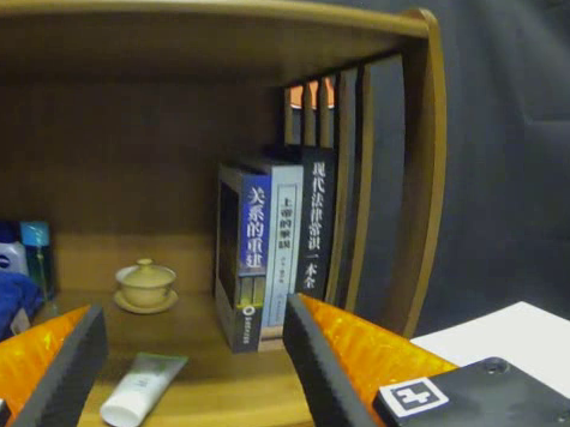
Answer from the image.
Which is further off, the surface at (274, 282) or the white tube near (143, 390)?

surface at (274, 282)

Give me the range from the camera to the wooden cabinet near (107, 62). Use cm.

41.0

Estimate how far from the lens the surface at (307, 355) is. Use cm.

12.1

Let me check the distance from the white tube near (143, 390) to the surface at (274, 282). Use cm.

21.0

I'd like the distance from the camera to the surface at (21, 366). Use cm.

8.6

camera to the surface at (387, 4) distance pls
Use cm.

77.2

